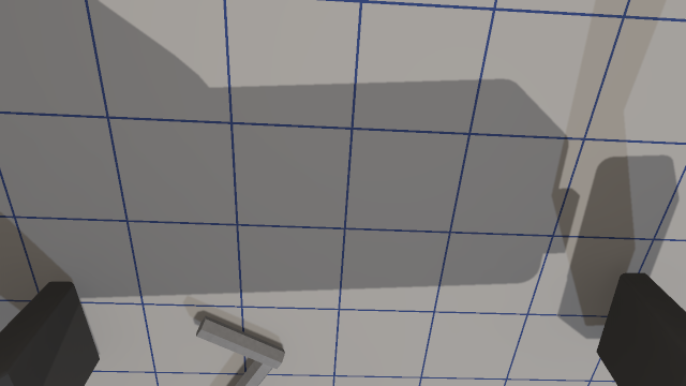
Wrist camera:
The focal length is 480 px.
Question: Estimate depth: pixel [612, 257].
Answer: about 96 millimetres

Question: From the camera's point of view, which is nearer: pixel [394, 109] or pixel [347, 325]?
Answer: pixel [394, 109]

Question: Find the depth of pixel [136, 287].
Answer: about 97 millimetres

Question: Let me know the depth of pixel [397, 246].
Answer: about 93 millimetres

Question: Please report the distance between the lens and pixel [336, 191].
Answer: about 87 millimetres

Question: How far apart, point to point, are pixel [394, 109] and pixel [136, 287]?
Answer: about 62 millimetres

